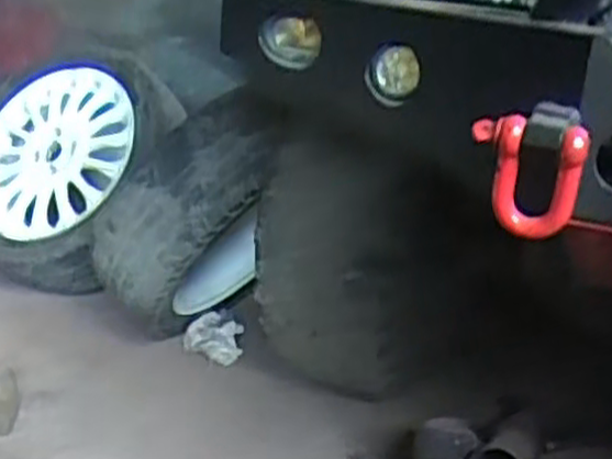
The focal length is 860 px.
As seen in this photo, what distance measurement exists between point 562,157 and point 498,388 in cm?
82.4

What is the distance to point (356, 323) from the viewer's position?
1454 millimetres

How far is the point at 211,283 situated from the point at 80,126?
2.454 feet

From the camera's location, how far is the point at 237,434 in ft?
5.054

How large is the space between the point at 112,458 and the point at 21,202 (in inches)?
40.19

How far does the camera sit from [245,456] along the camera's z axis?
147.5 cm

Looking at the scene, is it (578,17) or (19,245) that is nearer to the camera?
(578,17)

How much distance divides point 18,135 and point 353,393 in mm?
1250

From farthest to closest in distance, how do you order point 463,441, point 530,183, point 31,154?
point 31,154 → point 463,441 → point 530,183

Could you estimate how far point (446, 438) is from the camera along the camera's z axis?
49.74 inches

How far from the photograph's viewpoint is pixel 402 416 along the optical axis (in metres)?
1.670

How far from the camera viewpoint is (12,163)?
2.264 metres

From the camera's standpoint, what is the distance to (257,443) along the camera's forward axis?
59.80 inches

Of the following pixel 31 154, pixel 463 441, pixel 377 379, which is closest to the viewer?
pixel 463 441

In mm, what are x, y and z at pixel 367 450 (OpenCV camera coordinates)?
(104, 375, 1467)

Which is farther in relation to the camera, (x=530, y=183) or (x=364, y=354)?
(x=364, y=354)

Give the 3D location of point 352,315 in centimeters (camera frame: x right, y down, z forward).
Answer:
(7.6, 14.3, 143.3)

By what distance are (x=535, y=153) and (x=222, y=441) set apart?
3.170 ft

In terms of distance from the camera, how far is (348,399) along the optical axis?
1654mm

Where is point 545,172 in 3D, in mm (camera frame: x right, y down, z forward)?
(203, -48, 742)

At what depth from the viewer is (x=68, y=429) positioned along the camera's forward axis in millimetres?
1502

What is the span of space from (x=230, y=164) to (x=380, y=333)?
1.283 feet
